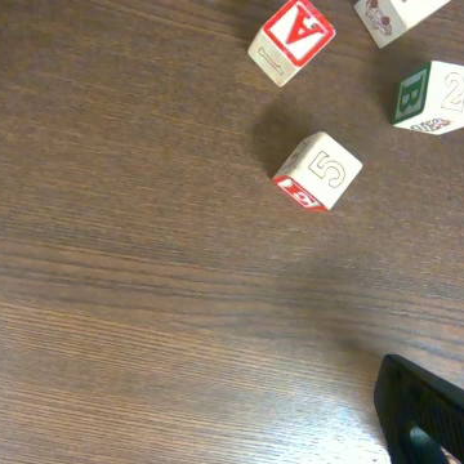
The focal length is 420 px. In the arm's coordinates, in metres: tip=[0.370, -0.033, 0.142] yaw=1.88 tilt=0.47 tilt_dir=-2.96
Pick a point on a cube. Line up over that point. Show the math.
Cube: pixel (320, 169)
Where the gripper would land: (155, 294)
Gap right in the image ≈ 0.085 m
Gap up in the image ≈ 0.069 m
Image right, in the arm's axes = (cos(yaw), sin(yaw)) = (cos(1.88), sin(1.88)) = (-0.304, 0.953)
Image up, in the arm's axes = (-sin(yaw), cos(yaw)) = (-0.953, -0.304)
Move = gap right × image right + gap up × image up = 0.085 × (-0.304, 0.953) + 0.069 × (-0.953, -0.304) = (-0.092, 0.060) m
New position = tip + move = (0.370, -0.033) + (-0.092, 0.060) = (0.278, 0.027) m
Length of the move = √((-0.092)² + 0.060²) = 0.110 m
Lined up before the move (within 0.02 m)? 0.110 ≥ 0.02, so no
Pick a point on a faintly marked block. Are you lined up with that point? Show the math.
Faintly marked block: pixel (440, 92)
Where the gripper would land: (155, 294)
Gap right in the image ≈ 0.152 m
Gap up in the image ≈ 0.113 m
Image right, in the arm's axes = (cos(yaw), sin(yaw)) = (cos(1.88), sin(1.88)) = (-0.304, 0.953)
Image up, in the arm's axes = (-sin(yaw), cos(yaw)) = (-0.953, -0.304)
Move = gap right × image right + gap up × image up = 0.152 × (-0.304, 0.953) + 0.113 × (-0.953, -0.304) = (-0.154, 0.111) m
New position = tip + move = (0.370, -0.033) + (-0.154, 0.111) = (0.216, 0.078) m
Length of the move = √((-0.154)² + 0.111²) = 0.190 m
Lined up (within 0.02 m)? 0.190 ≥ 0.02, so no
